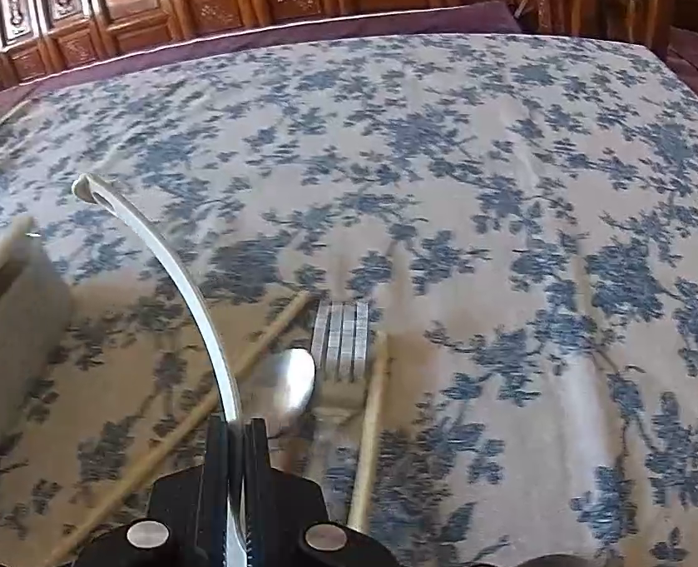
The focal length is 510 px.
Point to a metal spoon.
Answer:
[293,385]

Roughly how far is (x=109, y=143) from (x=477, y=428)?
0.47 metres

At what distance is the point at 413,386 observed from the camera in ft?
0.77

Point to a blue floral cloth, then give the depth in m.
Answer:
[530,214], 0.317 m

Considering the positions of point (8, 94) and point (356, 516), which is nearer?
point (356, 516)

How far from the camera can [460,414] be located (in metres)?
0.22

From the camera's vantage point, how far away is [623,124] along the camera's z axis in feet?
1.31

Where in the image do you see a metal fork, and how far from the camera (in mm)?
[343,339], 258 mm

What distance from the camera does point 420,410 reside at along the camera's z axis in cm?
22.4

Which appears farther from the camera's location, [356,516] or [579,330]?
[579,330]

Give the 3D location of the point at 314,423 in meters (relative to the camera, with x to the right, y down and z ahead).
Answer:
(-0.014, 0.062, 0.223)

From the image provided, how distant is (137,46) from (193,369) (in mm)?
1367

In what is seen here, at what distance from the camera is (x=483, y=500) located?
0.619ft

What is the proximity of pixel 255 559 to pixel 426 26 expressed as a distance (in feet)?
3.68

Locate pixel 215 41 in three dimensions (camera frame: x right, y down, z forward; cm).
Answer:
(-31.1, -61.9, 116.6)

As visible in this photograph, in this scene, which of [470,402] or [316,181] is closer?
[470,402]

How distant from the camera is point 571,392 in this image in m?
0.22

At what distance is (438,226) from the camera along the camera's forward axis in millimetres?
318

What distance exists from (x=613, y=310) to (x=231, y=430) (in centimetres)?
22.1

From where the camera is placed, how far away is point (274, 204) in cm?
35.7

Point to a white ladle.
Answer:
(194, 302)
